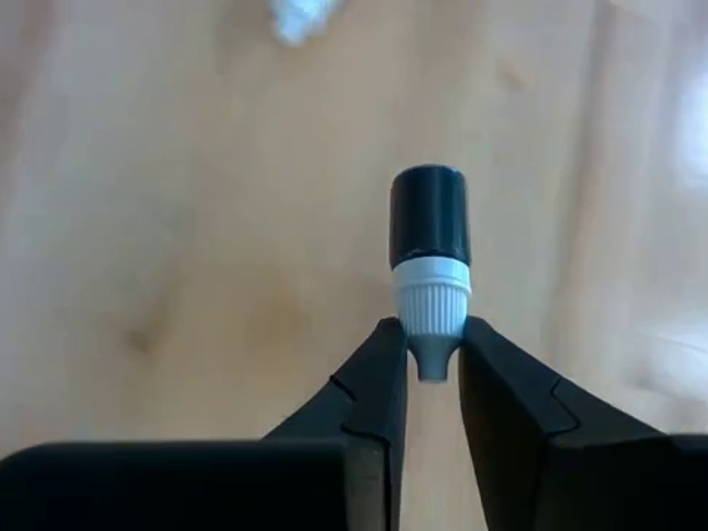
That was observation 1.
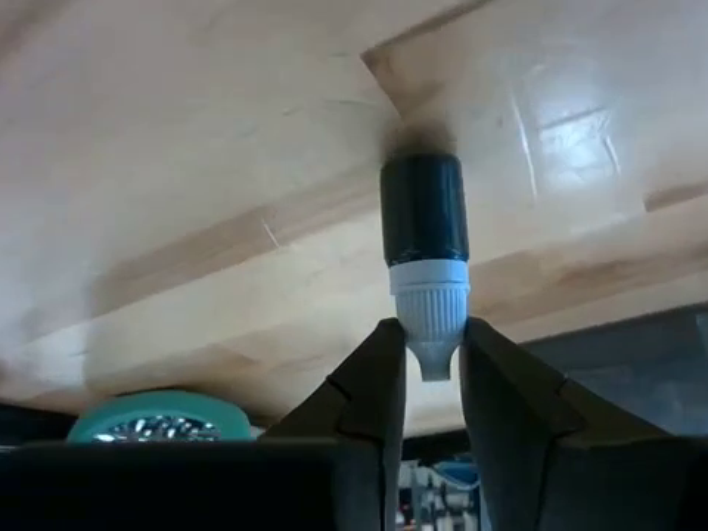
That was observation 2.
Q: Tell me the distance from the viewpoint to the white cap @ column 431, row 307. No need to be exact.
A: 10 centimetres.
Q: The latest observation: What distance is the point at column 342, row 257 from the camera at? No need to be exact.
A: 15 centimetres.
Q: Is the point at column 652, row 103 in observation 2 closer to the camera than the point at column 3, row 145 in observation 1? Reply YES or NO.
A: YES.
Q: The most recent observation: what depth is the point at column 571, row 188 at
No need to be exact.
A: 12 centimetres.
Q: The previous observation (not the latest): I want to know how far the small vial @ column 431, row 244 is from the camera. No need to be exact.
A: 10 centimetres.
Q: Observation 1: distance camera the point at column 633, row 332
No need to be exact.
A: 19 centimetres.
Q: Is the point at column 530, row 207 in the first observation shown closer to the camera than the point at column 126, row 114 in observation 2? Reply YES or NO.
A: NO.
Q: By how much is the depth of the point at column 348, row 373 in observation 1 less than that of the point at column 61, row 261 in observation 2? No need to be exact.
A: 7 centimetres.
